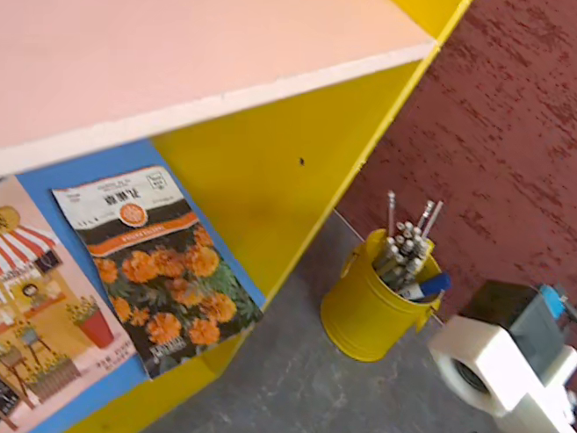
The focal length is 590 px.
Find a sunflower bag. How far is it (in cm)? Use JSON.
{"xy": [181, 302], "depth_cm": 47.2}
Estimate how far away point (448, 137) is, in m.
0.76
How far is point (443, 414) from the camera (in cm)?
67.6
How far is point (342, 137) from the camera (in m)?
0.42
